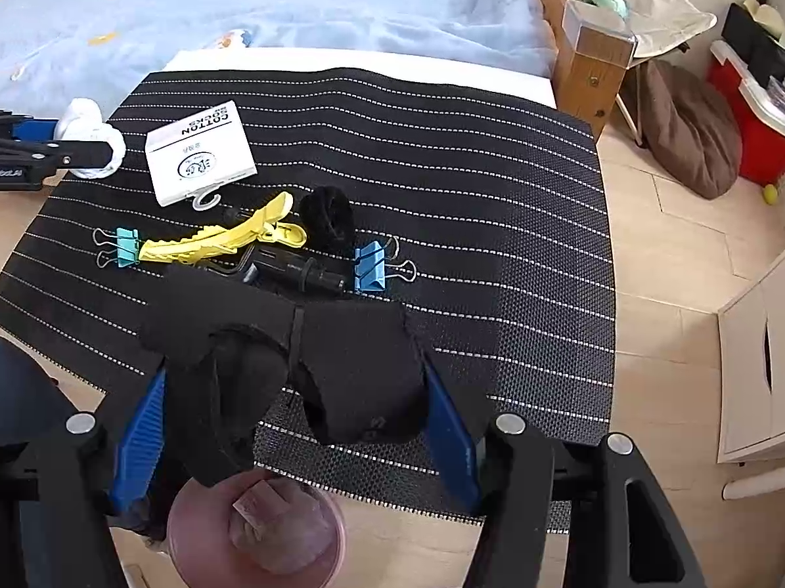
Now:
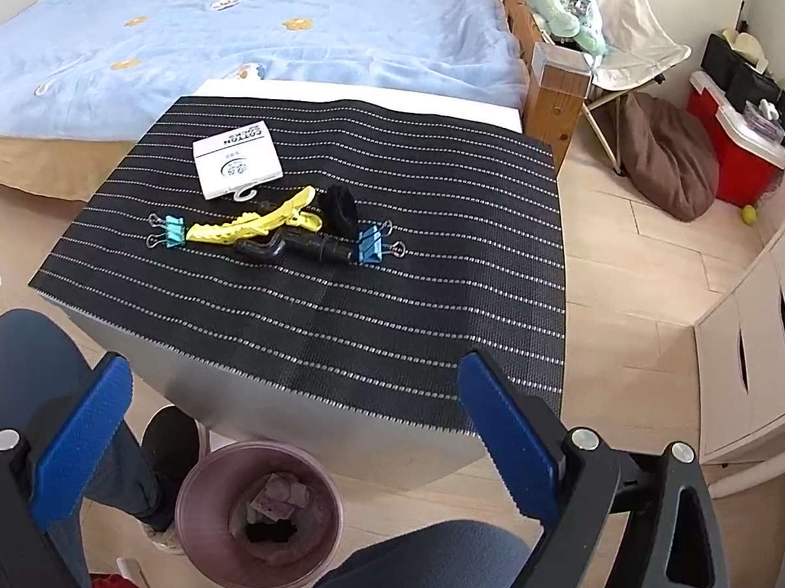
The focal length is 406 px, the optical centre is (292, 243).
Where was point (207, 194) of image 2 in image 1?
[162, 200]
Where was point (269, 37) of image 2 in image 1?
[256, 0]
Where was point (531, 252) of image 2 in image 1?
[574, 271]
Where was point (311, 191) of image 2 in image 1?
[288, 198]
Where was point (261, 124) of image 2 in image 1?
[230, 105]
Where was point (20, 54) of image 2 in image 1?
[0, 36]
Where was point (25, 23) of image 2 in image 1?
[8, 5]
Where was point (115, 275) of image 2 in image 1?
[63, 303]
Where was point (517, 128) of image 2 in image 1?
[550, 102]
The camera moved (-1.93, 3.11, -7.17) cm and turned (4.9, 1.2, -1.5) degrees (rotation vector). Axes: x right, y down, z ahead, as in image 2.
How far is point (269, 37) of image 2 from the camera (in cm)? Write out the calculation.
Match in image 1: (256, 0)
Lens distortion: too large to triangulate
Depth ≈ 73.2 cm
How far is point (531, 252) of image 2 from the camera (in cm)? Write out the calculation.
Match in image 1: (574, 271)
Lens distortion: too large to triangulate
Depth ≈ 26.9 cm
